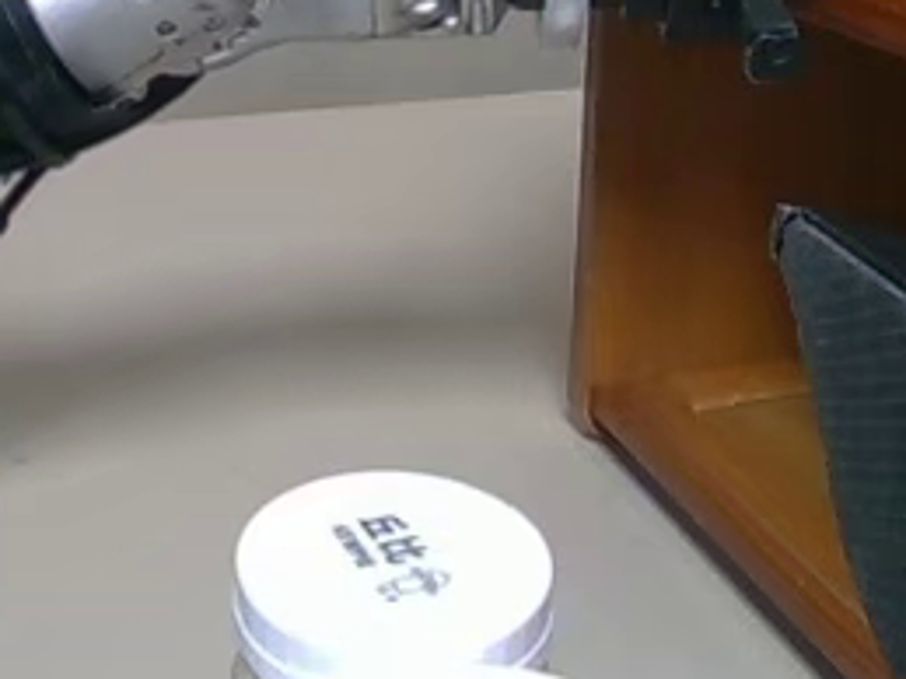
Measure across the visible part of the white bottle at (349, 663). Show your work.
Physical size ~ 4.9 cm
Endpoints: (236, 663), (536, 663)
Apparent size = 536 - 236 = 300 px
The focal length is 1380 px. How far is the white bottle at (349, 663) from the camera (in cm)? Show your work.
Distance = focal length * physical size / apparent size = 1380 * 4.9 / 300 = 22.5 cm
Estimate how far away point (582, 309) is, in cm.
41.0
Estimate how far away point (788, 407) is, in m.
0.409
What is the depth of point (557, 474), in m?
0.411
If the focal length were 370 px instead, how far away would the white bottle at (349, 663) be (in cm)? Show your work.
Distance = focal length * physical size / apparent size = 370 * 4.9 / 300 = 6.0 cm
